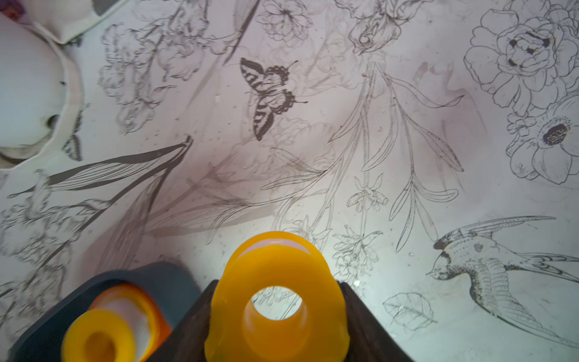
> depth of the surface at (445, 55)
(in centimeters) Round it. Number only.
20
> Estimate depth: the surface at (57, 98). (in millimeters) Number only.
241
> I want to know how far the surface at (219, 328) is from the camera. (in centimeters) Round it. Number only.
7
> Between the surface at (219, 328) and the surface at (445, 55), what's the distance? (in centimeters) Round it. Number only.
28
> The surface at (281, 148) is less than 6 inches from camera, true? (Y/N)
N
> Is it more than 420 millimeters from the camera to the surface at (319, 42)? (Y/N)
N
